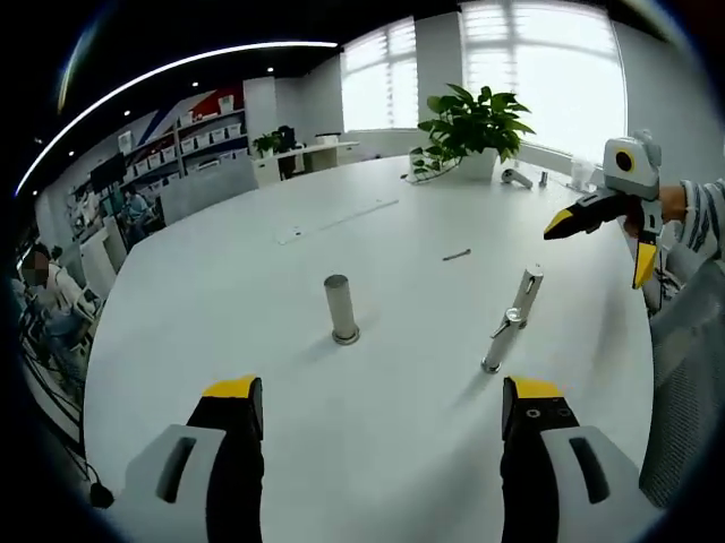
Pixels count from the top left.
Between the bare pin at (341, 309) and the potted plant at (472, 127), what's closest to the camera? bare pin
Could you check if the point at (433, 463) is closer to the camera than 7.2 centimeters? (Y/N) N
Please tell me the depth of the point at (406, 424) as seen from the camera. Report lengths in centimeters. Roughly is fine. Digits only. 15
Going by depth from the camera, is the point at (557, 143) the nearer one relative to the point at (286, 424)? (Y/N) N
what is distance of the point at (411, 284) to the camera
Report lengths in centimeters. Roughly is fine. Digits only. 28
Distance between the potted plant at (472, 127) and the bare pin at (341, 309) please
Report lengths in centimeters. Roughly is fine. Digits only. 72
